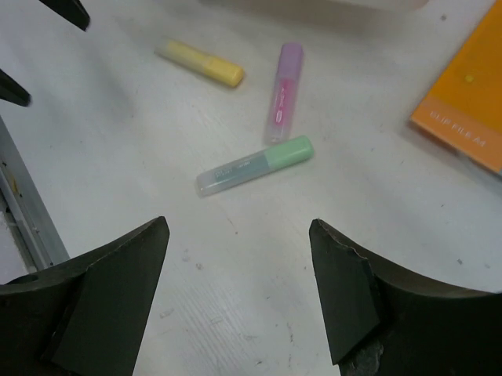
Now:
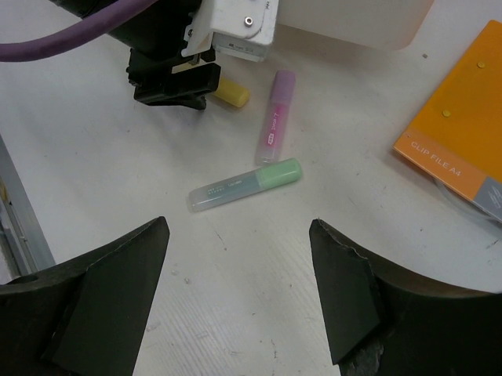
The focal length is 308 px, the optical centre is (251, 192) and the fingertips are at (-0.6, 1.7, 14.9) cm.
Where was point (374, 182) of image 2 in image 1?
[390, 158]
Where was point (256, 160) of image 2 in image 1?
[264, 140]
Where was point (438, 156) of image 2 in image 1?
[460, 125]
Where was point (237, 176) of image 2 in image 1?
[245, 157]
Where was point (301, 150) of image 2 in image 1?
[312, 127]
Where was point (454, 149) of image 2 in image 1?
[478, 117]
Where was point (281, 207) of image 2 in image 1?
[292, 187]
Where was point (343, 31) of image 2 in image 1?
out of view
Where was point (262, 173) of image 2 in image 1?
[271, 153]
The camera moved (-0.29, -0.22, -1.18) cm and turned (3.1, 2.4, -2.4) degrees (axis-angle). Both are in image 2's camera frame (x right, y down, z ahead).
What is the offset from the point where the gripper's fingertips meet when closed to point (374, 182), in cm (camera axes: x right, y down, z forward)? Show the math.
Match in image 1: (390, 158)
Lens distortion: small
Corrected for the turn = (390, 158) rotated by (-3.1, -2.4, 2.4) degrees = (375, 181)
Disparity in x = 375 - 374 = 1 px, too small to triangulate
Depth: about 31.9 cm
Right of the camera = (x - centre x) * depth / focal length = (374 - 251) * 31.9 / 308 = 12.7 cm
Down from the camera = (y - centre y) * depth / focal length = (182 - 192) * 31.9 / 308 = -1.0 cm
From the fingertips = (right, down, depth) - fingertips = (12.7, -1.0, 31.9) - (-0.6, 1.7, 14.9) = (13.3, -2.7, 17.0) cm
Is that point where the fingertips would close? no
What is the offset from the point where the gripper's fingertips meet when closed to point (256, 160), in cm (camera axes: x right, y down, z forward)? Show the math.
Match in image 1: (264, 140)
Lens distortion: small
Corrected for the turn = (264, 140) rotated by (-3.1, -2.4, 2.4) degrees = (253, 157)
Disparity in x = 253 - 256 = -3 px, too small to triangulate
Depth: about 33.7 cm
Right of the camera = (x - centre x) * depth / focal length = (256 - 251) * 33.7 / 308 = 0.5 cm
Down from the camera = (y - centre y) * depth / focal length = (160 - 192) * 33.7 / 308 = -3.5 cm
From the fingertips = (right, down, depth) - fingertips = (0.5, -3.5, 33.7) - (-0.6, 1.7, 14.9) = (1.1, -5.2, 18.8) cm
Is that point where the fingertips would close? no
